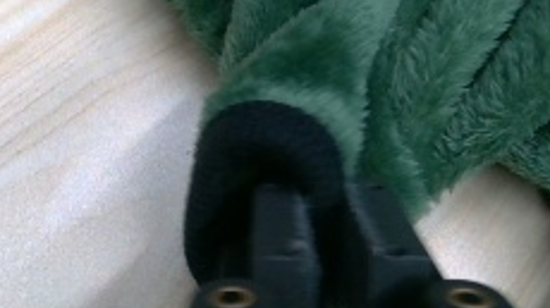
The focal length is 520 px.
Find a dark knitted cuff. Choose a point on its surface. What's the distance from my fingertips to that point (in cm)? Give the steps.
Where the fingertips would meet: at (317, 218), depth ~ 11.4 cm
Dark knitted cuff: at (266, 144), depth ~ 8.7 cm
Ahead = object depth - fingertip depth = 8.7 - 11.4 = -2.7 cm
Right of the fingertips ~ -1.1 cm
Down from the fingertips ~ -1.4 cm
Straight-line distance = sqrt(ahead**2 + right**2 + down**2) = sqrt((-2.7)**2 + (-1.1)**2 + (-1.4)**2) = 3.2 cm
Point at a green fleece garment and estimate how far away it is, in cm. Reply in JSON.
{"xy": [520, 34], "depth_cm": 10.2}
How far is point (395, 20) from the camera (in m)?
0.100
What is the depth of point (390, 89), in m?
0.104
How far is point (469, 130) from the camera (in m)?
0.109
